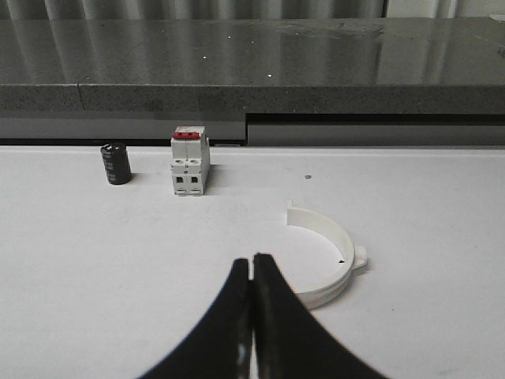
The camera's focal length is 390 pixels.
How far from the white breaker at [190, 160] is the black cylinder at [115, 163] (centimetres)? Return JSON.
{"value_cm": 9.8}
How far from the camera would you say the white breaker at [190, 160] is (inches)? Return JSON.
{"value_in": 18.0}
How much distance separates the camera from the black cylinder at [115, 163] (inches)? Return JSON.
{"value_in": 18.9}
